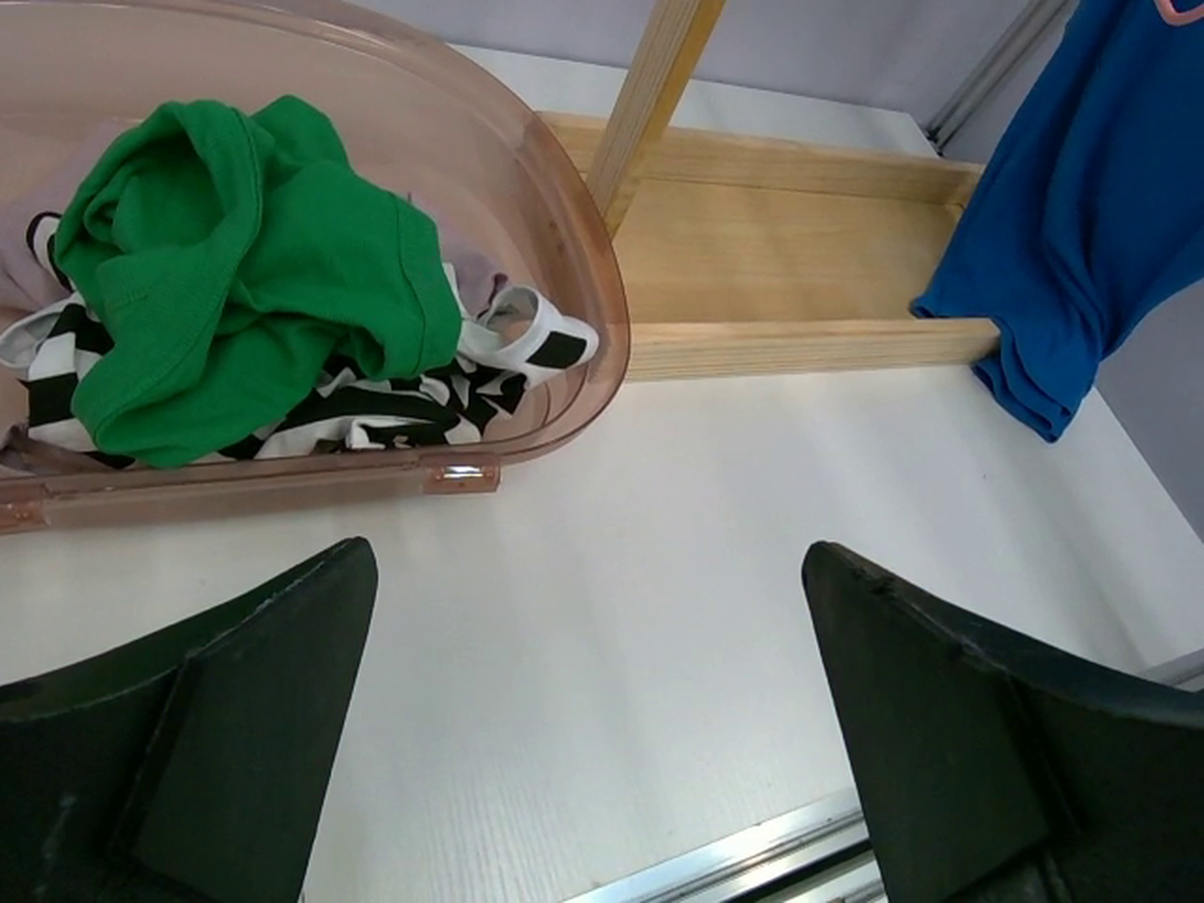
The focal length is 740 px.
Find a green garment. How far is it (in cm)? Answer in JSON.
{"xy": [222, 239], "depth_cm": 30.6}
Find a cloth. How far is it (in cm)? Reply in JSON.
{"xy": [1080, 230], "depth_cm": 67.6}
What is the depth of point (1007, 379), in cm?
69.5
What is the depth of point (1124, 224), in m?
0.646
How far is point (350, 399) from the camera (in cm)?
35.3
